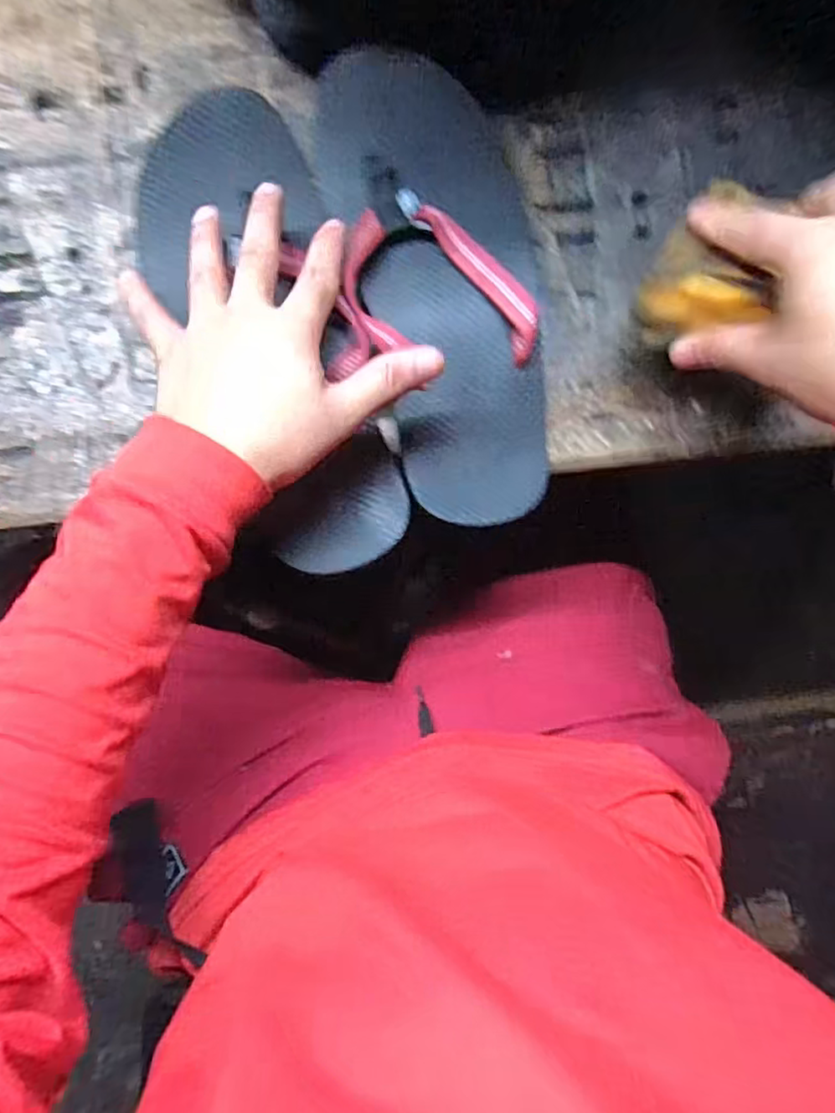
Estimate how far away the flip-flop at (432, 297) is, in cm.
37.2
